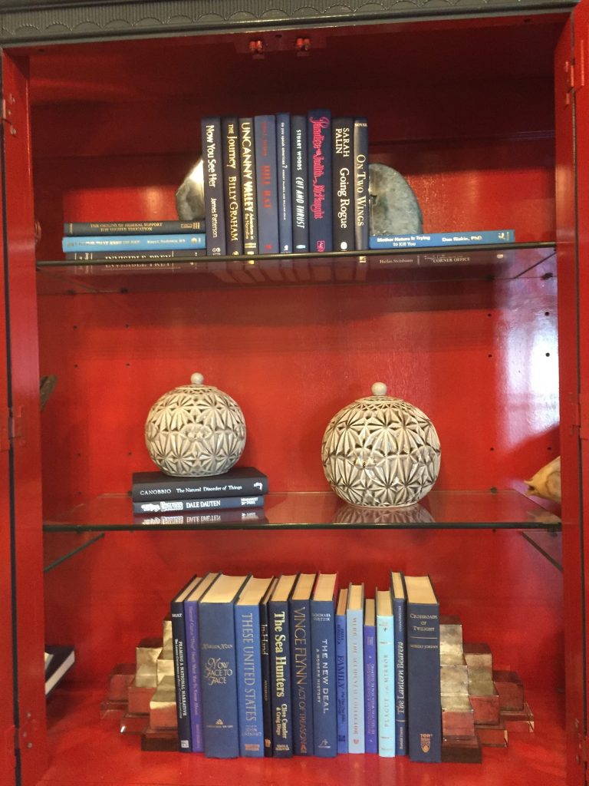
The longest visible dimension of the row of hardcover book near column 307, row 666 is 0.40m.
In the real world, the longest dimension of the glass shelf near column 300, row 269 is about 0.81m.
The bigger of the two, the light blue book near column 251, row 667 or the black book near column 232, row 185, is the light blue book.
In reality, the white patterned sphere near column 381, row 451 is 0.18m wide.
